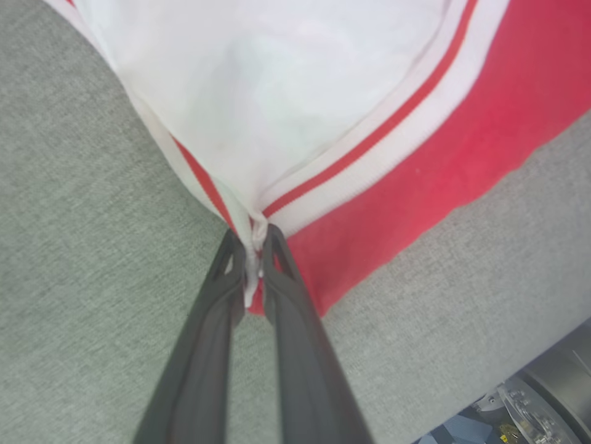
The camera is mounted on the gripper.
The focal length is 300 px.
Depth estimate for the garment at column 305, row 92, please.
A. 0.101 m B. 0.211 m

A

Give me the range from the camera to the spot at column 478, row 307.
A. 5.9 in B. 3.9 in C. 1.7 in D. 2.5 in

A

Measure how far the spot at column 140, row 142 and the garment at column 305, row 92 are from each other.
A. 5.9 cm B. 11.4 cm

A

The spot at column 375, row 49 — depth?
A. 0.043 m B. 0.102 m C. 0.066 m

B

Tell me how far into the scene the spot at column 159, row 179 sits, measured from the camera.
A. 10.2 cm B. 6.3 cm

A

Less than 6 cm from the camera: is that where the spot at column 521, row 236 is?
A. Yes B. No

B

